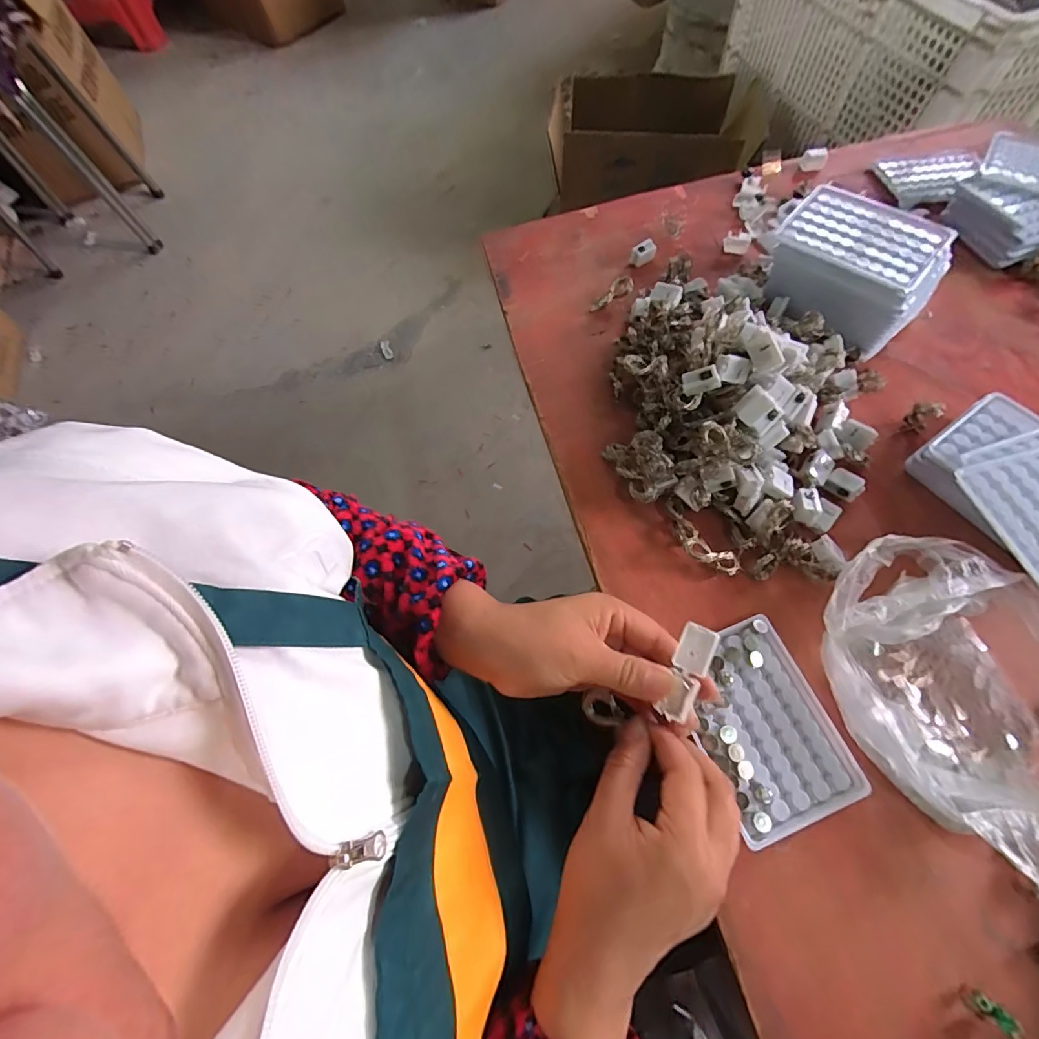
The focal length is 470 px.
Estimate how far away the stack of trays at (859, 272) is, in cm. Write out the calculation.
Endpoints: (784, 219), (925, 306)
True span: about 16.2 cm
Span in pixels = sqrt((925 - 784)^2 + (306 - 219)^2) = 166 px
Distance = focal length * true span / span in pixels = 470 * 16.2 / 166 = 45.9 cm
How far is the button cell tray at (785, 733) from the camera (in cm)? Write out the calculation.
Endpoints: (719, 633), (816, 823)
True span: about 15.1 cm
Span in pixels = sqrt((816 - 719)^2 + (823 - 633)^2) = 213 px
Distance = focal length * true span / span in pixels = 470 * 15.1 / 213 = 33.3 cm
